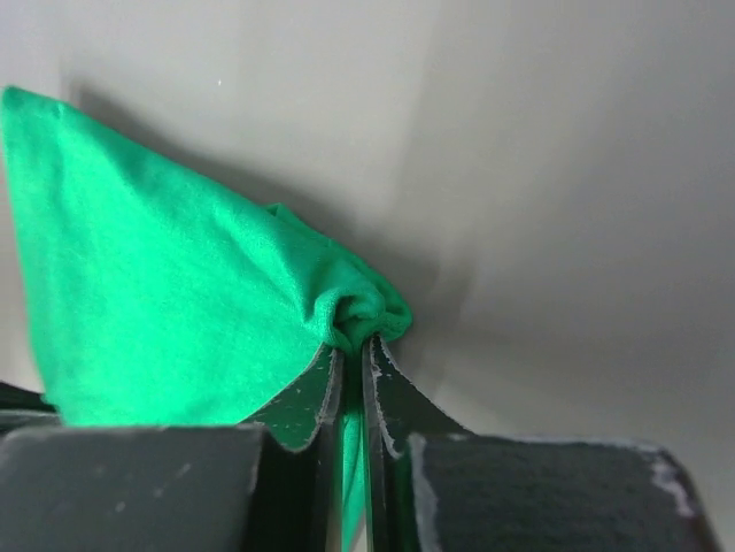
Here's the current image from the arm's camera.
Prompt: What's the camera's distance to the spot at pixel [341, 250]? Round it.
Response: 6 in

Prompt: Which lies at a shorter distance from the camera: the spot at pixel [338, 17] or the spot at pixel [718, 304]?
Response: the spot at pixel [718, 304]

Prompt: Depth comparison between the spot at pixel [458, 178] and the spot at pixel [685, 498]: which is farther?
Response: the spot at pixel [458, 178]

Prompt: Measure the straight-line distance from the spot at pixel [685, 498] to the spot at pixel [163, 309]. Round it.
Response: 8 in

